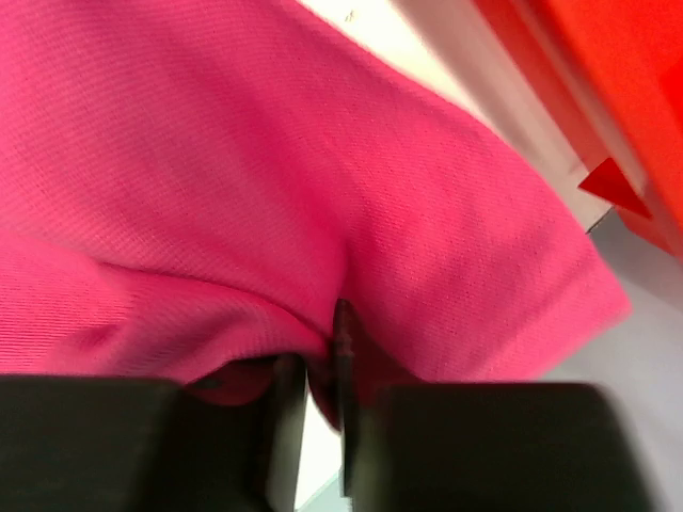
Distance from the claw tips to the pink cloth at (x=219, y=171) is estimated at 5.9 cm.
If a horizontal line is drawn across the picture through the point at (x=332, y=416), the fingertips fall above it.
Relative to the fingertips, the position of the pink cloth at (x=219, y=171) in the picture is higher.
